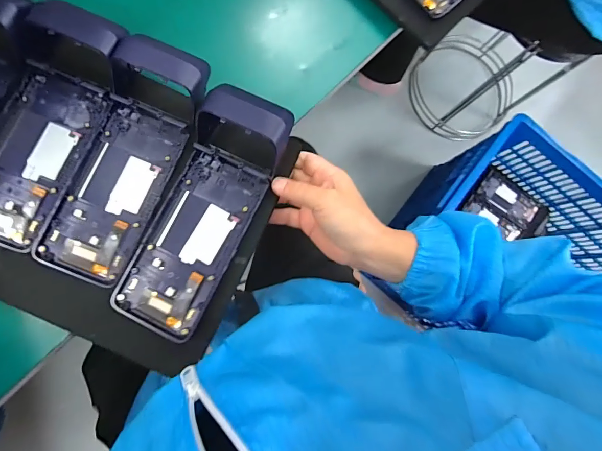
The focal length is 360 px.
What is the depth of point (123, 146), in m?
0.31
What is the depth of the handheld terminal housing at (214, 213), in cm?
33.4
